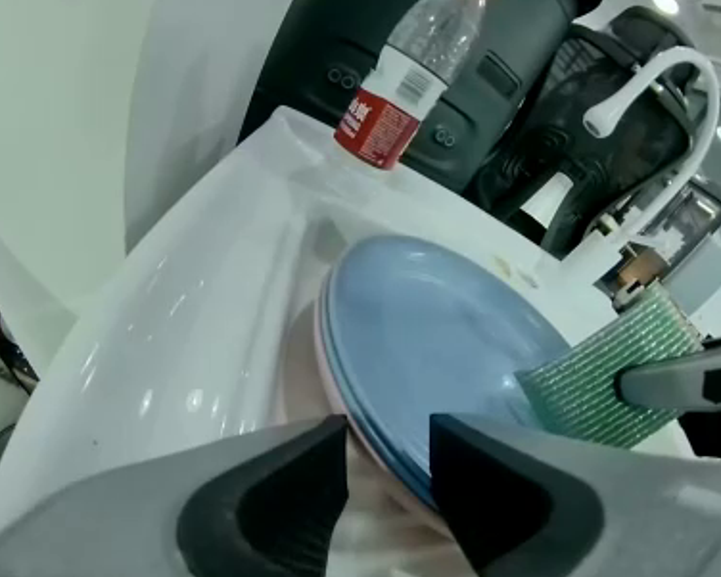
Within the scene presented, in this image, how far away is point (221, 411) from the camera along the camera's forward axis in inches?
3.68

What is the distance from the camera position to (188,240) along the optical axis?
122 mm

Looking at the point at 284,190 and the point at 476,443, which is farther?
the point at 284,190

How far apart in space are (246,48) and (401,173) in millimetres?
206

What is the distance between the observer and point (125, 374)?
77 mm

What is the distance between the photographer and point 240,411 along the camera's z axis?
0.10 metres

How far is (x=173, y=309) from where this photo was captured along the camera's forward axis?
101mm

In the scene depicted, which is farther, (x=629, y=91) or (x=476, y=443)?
(x=629, y=91)

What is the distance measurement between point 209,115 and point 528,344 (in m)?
0.36

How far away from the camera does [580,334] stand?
0.35m

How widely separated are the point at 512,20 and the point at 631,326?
0.56 metres

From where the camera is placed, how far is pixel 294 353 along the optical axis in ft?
0.45

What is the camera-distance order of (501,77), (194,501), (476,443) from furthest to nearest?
(501,77) > (476,443) > (194,501)

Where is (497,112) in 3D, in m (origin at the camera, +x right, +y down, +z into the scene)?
(0.279, -0.367, 0.500)

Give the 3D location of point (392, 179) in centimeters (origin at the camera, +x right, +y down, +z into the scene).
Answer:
(3.4, -12.3, 31.0)

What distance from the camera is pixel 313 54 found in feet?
1.29

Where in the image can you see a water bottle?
(417, 58)

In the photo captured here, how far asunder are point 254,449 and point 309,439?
0.058 ft
